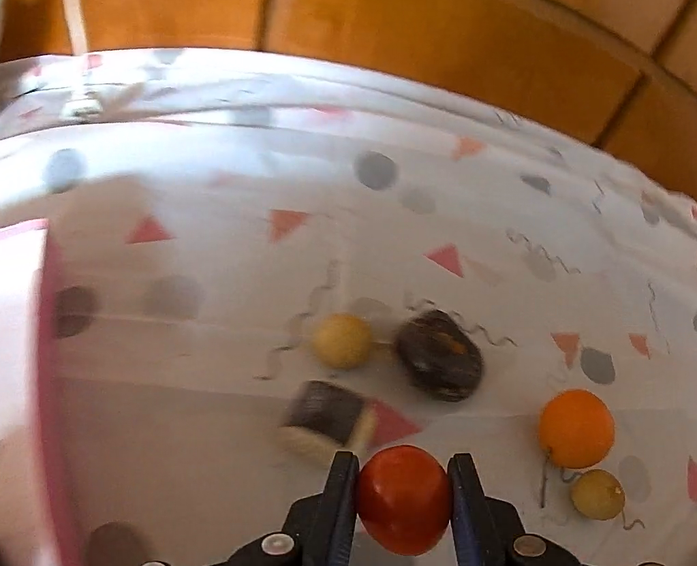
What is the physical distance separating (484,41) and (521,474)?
377mm

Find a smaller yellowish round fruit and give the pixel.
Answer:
[597,494]

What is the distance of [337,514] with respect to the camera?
0.08m

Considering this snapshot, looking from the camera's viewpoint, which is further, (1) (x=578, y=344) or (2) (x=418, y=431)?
(1) (x=578, y=344)

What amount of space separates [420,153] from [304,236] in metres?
0.12

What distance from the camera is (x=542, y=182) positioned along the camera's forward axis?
316 mm

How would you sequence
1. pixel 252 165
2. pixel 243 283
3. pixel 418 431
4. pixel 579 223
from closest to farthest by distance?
pixel 418 431 → pixel 243 283 → pixel 252 165 → pixel 579 223

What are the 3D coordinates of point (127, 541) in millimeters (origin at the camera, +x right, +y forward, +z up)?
(-86, 118, -89)

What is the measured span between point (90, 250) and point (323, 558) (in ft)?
0.68

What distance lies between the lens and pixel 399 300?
0.751ft

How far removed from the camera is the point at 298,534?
7.7cm

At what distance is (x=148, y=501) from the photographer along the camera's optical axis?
0.429 ft

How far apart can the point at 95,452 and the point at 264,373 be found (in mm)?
83

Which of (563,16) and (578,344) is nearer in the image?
(578,344)

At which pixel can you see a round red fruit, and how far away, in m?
[403, 509], 0.092 m

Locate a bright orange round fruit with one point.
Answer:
(576,429)

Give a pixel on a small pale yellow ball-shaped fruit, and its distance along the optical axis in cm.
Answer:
(341, 340), 18.2 cm

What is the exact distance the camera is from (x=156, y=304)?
0.19m

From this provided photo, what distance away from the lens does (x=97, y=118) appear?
27.6 cm

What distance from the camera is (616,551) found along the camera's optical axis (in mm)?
148

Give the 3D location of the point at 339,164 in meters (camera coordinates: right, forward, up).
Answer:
(-0.008, 0.286, 0.083)
